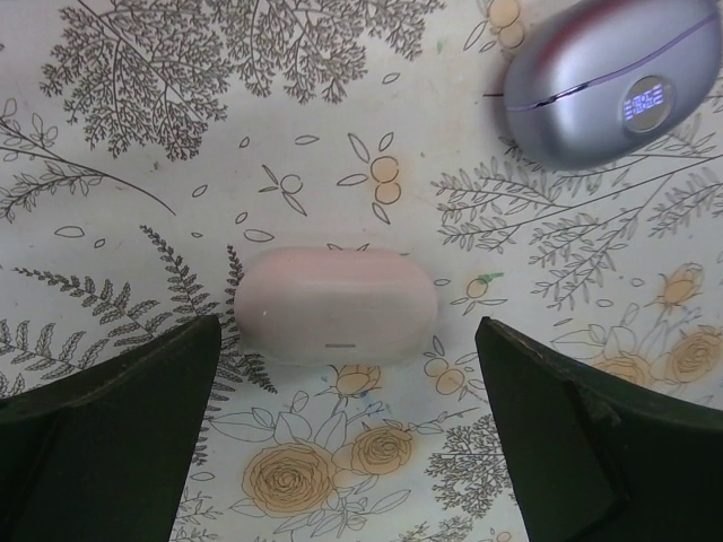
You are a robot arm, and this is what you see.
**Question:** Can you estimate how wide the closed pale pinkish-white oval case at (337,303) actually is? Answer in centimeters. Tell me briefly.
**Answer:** It's about 3.8 cm across.

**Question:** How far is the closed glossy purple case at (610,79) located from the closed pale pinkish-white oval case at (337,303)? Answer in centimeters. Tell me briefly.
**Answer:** Around 10.1 cm, point to point.

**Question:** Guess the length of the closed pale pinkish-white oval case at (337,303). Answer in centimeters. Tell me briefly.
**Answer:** It measures roughly 6.7 cm.

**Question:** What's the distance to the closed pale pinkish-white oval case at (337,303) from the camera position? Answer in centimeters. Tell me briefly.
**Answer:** 14.1 cm, roughly.

